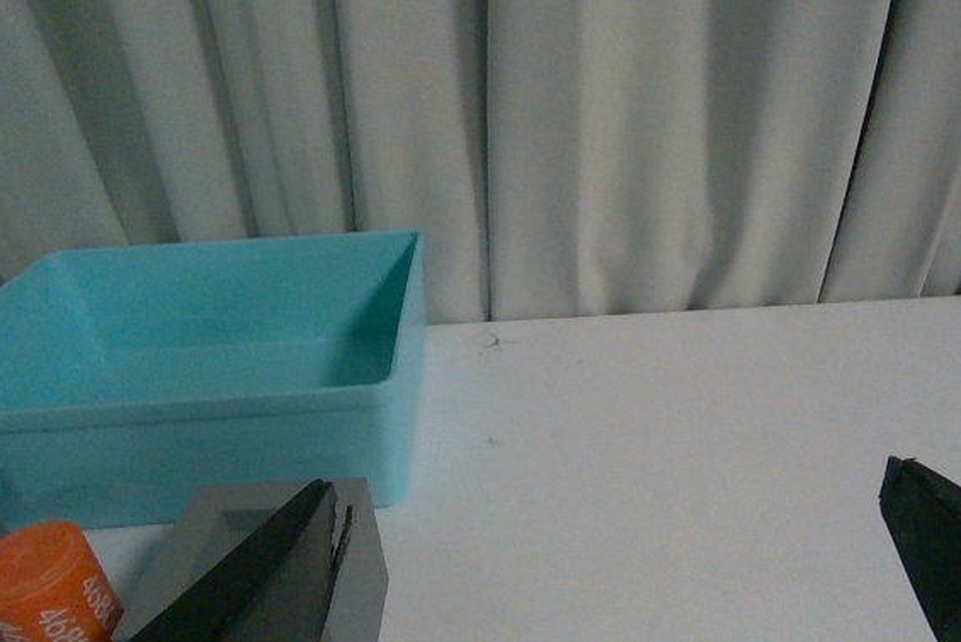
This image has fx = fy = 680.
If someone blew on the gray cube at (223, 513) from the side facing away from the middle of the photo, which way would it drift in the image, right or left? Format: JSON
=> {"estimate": "right"}
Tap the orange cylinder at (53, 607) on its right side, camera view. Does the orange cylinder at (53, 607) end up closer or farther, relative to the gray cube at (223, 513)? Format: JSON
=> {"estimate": "farther"}
